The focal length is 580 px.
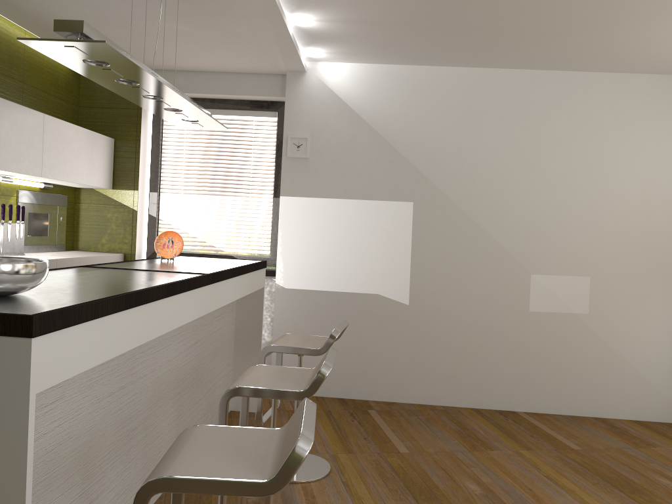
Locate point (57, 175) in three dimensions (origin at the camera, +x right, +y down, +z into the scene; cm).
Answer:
(-198, -54, 414)

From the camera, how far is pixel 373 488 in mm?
3146

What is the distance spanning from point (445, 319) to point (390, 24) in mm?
2303

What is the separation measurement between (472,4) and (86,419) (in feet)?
9.80

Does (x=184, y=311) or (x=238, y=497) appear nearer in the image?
(x=184, y=311)

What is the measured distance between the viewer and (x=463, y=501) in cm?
305

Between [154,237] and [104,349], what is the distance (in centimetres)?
355

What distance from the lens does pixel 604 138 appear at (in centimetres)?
462

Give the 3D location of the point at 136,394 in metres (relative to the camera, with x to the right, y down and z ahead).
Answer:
(-0.87, 0.62, 2.55)

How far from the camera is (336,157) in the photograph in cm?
477

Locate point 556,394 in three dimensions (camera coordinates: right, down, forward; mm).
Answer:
(1780, 1154, 4704)

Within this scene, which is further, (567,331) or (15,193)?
(567,331)

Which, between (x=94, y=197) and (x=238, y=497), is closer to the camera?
(x=238, y=497)

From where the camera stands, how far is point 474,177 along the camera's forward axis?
4698 millimetres

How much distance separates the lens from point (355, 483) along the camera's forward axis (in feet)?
10.5

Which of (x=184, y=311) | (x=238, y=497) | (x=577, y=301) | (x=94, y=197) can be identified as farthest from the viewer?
(x=94, y=197)

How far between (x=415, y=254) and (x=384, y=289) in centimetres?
38

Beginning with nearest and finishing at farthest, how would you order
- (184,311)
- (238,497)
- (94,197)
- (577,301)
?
(184,311), (238,497), (577,301), (94,197)

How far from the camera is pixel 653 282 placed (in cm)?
462

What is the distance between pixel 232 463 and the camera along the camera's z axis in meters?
1.55

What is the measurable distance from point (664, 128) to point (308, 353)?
345cm

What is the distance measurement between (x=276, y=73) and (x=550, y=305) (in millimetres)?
2944

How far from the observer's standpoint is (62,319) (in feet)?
4.94
